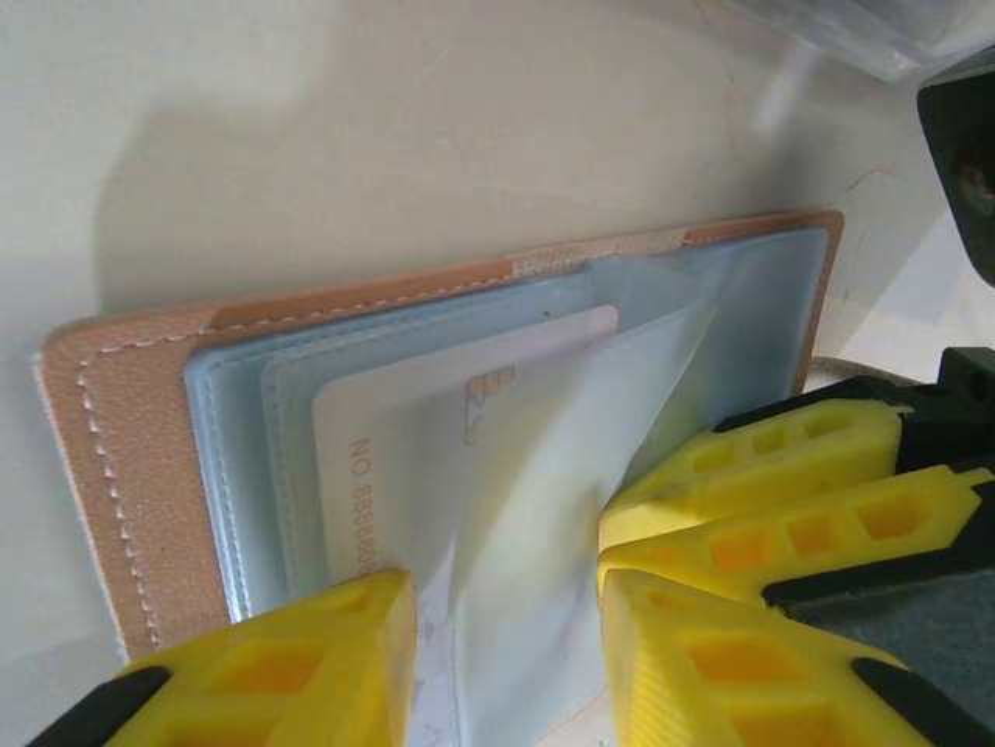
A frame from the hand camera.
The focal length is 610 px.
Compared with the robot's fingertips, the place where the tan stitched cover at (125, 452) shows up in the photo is higher.
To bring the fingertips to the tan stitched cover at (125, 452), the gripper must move 4.5 cm left, 3.3 cm up and 0.9 cm back.
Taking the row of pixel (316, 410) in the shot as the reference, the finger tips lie below it.
